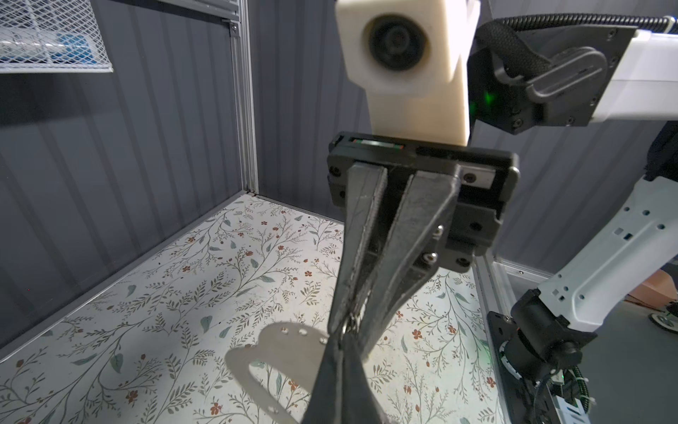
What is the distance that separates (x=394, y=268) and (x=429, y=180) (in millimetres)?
42

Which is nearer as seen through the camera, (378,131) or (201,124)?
(378,131)

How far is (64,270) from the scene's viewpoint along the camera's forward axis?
0.413m

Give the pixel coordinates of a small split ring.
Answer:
[350, 327]

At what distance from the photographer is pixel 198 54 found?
0.543 meters

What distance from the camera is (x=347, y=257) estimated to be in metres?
0.108

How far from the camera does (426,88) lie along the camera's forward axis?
78 millimetres

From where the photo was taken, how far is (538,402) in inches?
14.64

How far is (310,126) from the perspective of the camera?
2.236ft

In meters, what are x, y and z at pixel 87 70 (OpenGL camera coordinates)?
(-0.297, 0.156, -0.280)

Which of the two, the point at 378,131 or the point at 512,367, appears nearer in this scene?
the point at 378,131

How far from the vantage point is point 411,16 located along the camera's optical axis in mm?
63

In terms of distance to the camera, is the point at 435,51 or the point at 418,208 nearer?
the point at 435,51

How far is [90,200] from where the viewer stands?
423mm

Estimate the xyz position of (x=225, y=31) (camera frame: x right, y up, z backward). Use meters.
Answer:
(-0.287, 0.423, -0.596)

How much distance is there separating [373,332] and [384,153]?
82 millimetres

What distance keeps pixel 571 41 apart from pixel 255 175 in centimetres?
79.4

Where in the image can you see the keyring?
[279,341]

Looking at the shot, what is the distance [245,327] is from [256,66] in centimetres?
61.4
